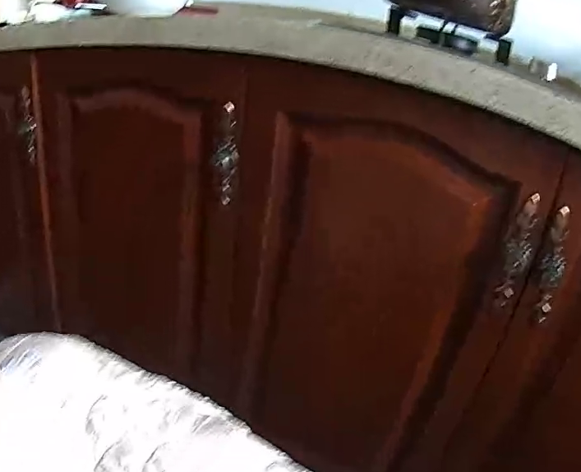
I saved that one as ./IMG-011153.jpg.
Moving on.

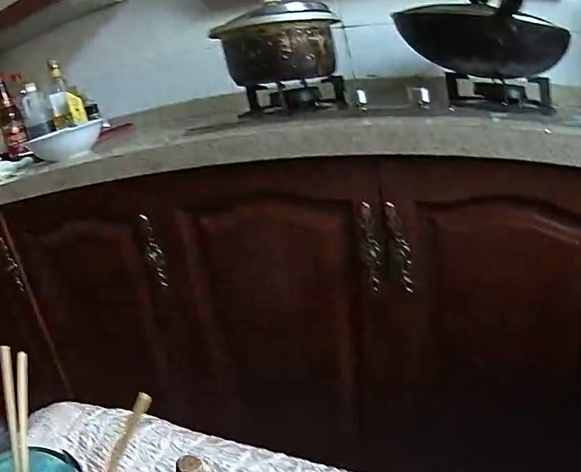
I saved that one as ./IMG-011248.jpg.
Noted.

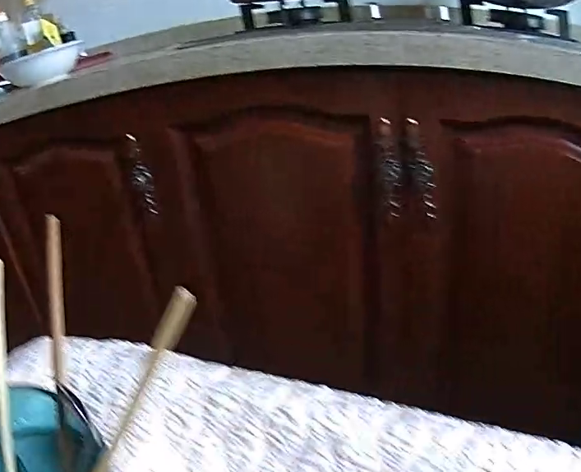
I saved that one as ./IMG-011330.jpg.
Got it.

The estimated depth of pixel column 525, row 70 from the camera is 58.3 cm.
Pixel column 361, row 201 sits 75.1 cm from the camera.
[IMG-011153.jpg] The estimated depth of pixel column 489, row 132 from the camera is 54.8 cm.
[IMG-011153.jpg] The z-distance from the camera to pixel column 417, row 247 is 63.3 cm.
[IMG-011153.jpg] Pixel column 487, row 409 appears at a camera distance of 64.8 cm.
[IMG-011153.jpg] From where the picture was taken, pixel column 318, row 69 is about 60.7 cm away.
